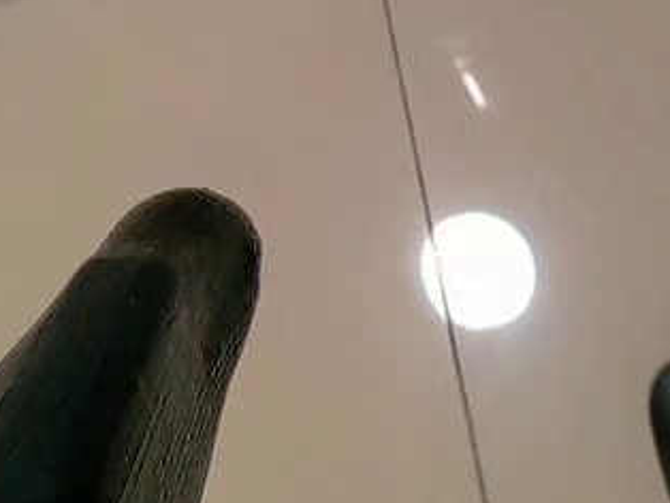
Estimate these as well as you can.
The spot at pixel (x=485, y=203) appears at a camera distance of 67.2cm.
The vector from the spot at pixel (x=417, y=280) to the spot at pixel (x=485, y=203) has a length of 8.1cm.
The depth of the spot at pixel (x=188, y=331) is 8.1cm.
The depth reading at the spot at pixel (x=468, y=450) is 66.3cm.
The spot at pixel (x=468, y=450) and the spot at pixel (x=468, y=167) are 21.6cm apart.
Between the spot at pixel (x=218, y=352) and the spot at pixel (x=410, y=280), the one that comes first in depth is the spot at pixel (x=218, y=352).
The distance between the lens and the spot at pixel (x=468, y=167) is 68.1cm.
